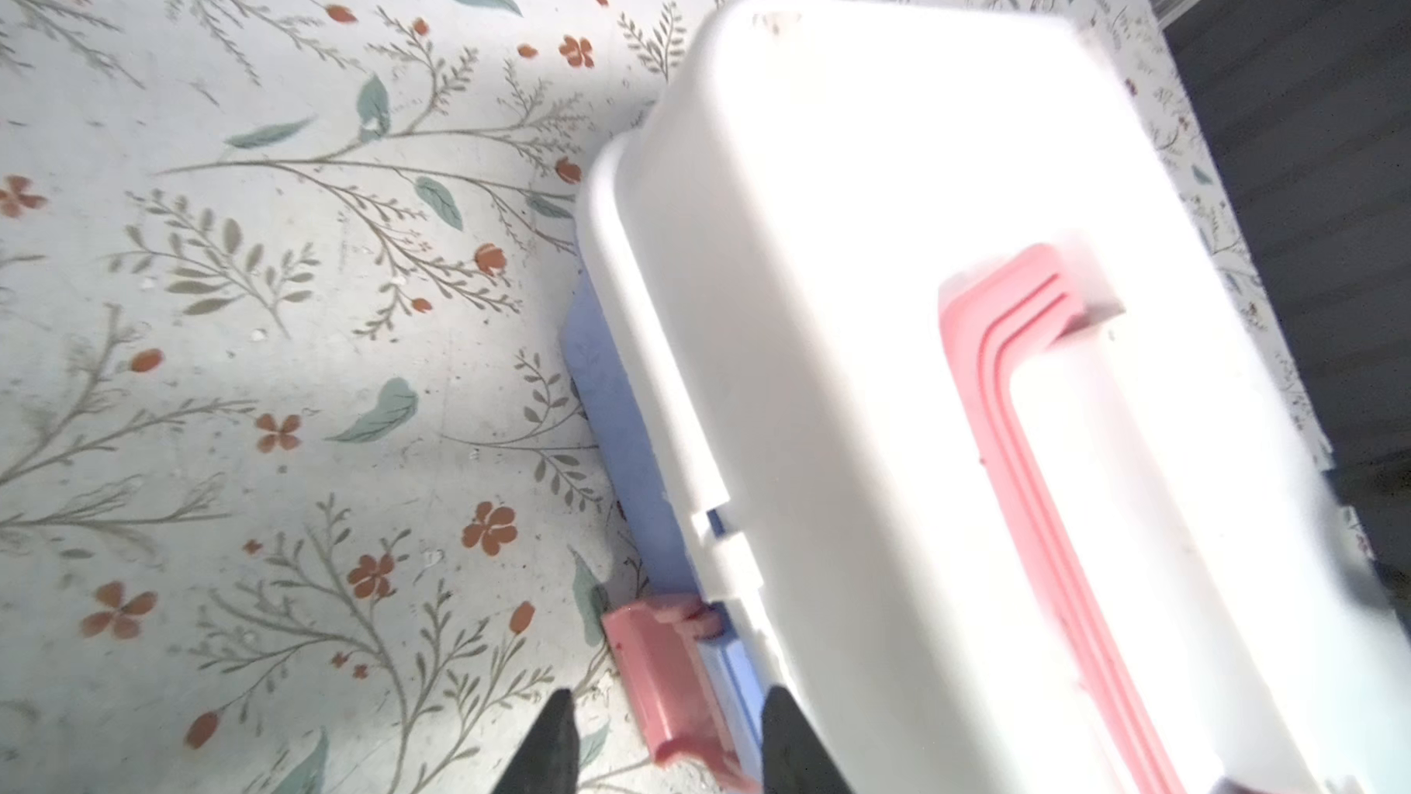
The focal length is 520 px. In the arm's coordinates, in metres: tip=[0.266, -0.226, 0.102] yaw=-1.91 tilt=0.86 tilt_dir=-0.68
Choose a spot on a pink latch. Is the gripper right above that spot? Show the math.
Pink latch: at (653, 667)
Going straight down, the gripper lands at: (565, 676)
Offset right in the image: about 0.023 m
Offset up in the image: about 0.004 m
Image right, in the arm's axes = (cos(yaw), sin(yaw)) = (cos(-1.91), sin(-1.91)) = (-0.333, -0.943)
Image up, in the arm's axes = (-sin(yaw), cos(yaw)) = (0.943, -0.333)
Move = offset right * image right + offset up * image up = 0.023 * (-0.333, -0.943) + 0.004 * (0.943, -0.333) = (-0.004, -0.023) m
Target = tip + move = (0.266, -0.226) + (-0.004, -0.023) = (0.262, -0.249) m
Distance to move = sqrt((-0.004)^2 + (-0.023)^2) = 0.023 m
Lined up (within 0.02 m)? 0.023 >= 0.02, so no
